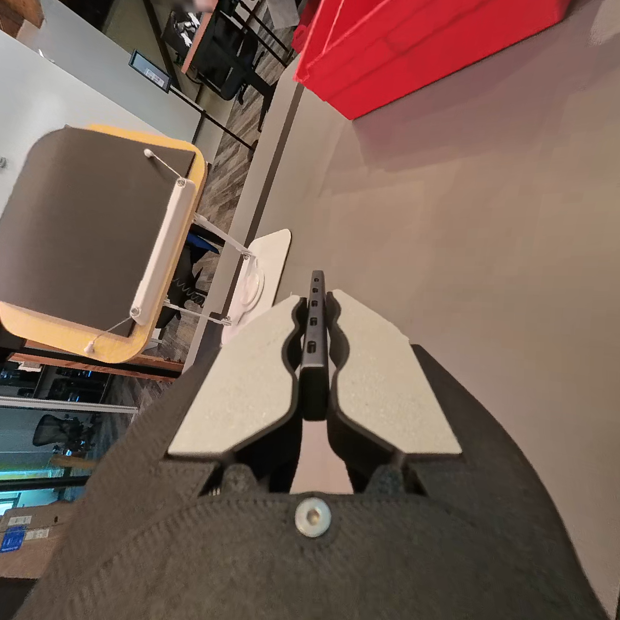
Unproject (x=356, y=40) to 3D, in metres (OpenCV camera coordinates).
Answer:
(0.049, -0.286, 0.314)

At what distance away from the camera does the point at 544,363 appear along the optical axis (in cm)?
18.0

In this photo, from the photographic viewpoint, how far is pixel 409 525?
0.05 m

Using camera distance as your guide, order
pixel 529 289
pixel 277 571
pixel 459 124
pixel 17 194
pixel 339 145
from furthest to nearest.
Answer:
pixel 17 194, pixel 339 145, pixel 459 124, pixel 529 289, pixel 277 571

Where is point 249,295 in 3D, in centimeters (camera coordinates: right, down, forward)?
(-11.0, -2.4, 52.6)

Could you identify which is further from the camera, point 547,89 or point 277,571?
point 547,89

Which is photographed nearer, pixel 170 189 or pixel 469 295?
pixel 469 295

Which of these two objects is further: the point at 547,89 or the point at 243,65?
the point at 243,65

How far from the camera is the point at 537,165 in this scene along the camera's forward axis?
0.22 metres

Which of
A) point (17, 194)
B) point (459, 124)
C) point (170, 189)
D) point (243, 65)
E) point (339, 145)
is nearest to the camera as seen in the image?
point (459, 124)

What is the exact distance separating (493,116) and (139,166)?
18.02 inches

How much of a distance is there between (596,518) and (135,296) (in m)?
0.47

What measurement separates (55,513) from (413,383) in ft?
14.21

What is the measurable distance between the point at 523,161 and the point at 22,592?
1384mm

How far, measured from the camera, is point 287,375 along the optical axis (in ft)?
0.27

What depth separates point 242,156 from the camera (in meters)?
3.52

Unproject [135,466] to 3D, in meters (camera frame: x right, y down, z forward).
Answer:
(-0.037, 0.033, 0.060)

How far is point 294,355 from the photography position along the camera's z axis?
102 millimetres

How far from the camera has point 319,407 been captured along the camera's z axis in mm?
87

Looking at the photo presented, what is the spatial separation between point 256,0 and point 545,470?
5.99 metres

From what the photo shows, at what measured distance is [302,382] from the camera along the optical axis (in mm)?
85

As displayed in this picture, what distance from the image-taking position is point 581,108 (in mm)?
210

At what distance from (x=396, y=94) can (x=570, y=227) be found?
0.29 m
